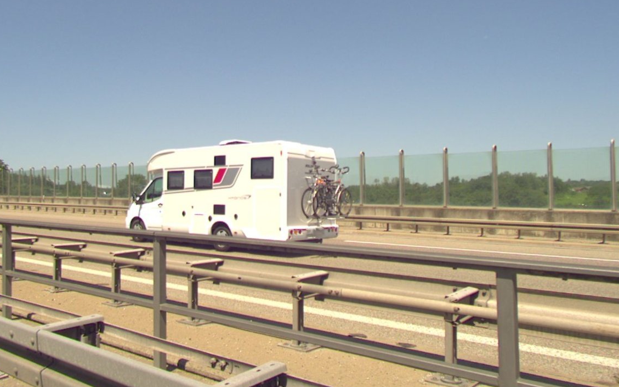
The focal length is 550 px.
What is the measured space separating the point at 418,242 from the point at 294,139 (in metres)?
3.82

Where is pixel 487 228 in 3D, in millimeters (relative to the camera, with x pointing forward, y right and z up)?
(21993, 6693, -1279)

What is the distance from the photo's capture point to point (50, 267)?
33.2 ft

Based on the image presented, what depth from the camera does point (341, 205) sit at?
1220 cm

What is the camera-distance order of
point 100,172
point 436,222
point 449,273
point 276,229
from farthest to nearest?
1. point 100,172
2. point 276,229
3. point 436,222
4. point 449,273

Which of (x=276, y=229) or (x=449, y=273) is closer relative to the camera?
(x=449, y=273)

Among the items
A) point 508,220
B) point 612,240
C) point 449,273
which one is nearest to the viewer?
point 449,273

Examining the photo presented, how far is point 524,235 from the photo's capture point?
21697 millimetres

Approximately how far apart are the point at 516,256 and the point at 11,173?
45.1 metres

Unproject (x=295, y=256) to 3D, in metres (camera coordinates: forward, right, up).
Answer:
(12.94, -0.35, -1.43)

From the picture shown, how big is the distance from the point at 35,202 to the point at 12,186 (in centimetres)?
495

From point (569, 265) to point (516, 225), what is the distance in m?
8.33

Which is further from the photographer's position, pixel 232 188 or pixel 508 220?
pixel 508 220

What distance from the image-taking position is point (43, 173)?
4335cm

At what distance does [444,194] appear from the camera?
501 inches

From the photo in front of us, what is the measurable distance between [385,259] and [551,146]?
1118cm

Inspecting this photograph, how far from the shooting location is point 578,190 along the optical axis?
70.7 ft

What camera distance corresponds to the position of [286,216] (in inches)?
514

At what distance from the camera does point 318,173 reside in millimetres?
12463

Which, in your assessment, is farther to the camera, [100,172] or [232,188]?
[100,172]

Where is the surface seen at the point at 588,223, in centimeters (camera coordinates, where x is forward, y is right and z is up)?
(2122, 991, -101)

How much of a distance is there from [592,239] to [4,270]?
64.0 feet

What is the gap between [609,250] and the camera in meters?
19.1
